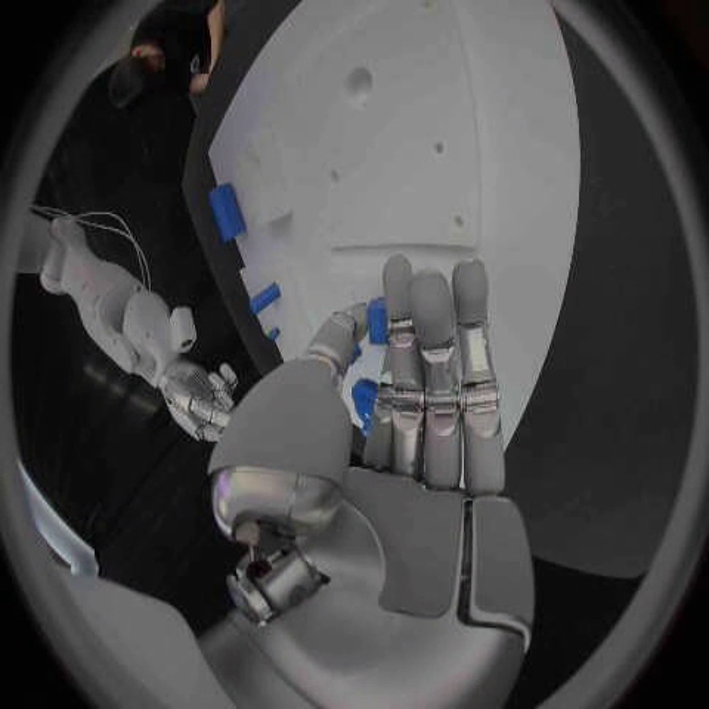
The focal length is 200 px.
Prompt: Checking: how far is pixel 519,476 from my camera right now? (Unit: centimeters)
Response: 15.6

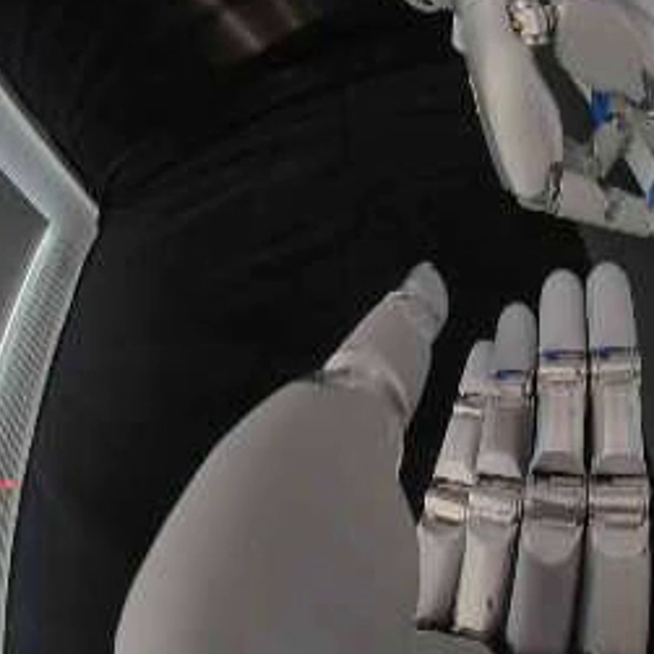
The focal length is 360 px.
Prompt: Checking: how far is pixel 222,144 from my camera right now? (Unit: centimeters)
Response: 141.9

